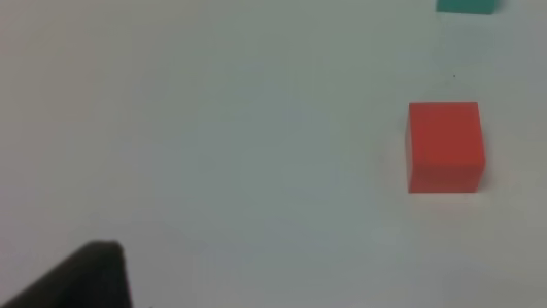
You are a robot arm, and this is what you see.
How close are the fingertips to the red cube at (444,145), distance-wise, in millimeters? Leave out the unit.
245
